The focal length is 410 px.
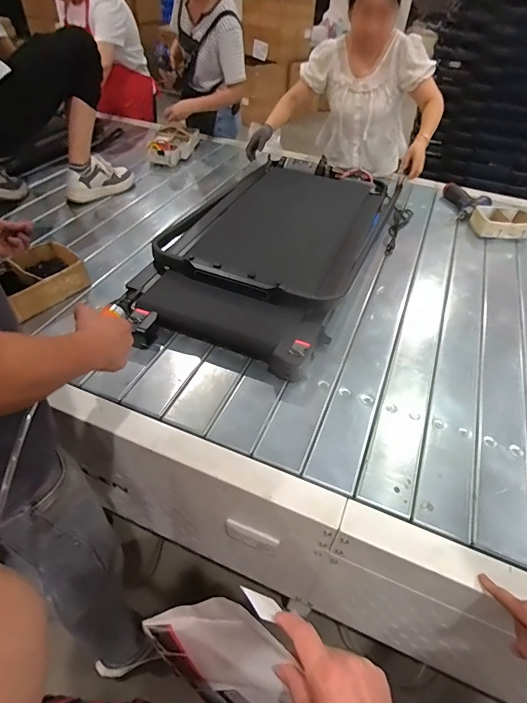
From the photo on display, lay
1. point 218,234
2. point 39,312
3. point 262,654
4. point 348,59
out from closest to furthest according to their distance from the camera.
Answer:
1. point 262,654
2. point 39,312
3. point 218,234
4. point 348,59

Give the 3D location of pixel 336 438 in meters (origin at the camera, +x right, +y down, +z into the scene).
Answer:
(0.147, 0.175, 0.820)

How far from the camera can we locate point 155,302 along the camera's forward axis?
3.418ft

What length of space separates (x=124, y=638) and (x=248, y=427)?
677mm

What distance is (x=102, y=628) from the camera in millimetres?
991

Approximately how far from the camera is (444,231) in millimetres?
1531

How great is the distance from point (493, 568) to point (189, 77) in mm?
2343

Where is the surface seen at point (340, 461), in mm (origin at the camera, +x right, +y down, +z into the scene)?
(149, 212, 781)

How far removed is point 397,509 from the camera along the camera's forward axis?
0.72m

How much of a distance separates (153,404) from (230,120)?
6.108 feet

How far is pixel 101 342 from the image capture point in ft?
1.87

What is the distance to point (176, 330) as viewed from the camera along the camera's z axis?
101.0cm

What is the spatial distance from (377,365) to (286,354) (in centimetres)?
24.2

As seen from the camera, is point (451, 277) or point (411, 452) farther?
point (451, 277)

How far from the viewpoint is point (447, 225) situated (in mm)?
1570

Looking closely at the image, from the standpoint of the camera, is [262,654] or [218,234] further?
[218,234]

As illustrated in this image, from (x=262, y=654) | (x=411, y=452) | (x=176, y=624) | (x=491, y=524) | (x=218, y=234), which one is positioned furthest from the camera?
(x=218, y=234)

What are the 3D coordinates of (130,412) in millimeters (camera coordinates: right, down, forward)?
(-272, 126, 832)

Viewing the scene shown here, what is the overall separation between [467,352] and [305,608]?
0.77m

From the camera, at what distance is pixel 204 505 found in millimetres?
906

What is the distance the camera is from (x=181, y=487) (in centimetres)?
89.0

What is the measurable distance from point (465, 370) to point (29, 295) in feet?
3.60

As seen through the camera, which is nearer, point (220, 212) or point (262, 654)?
point (262, 654)
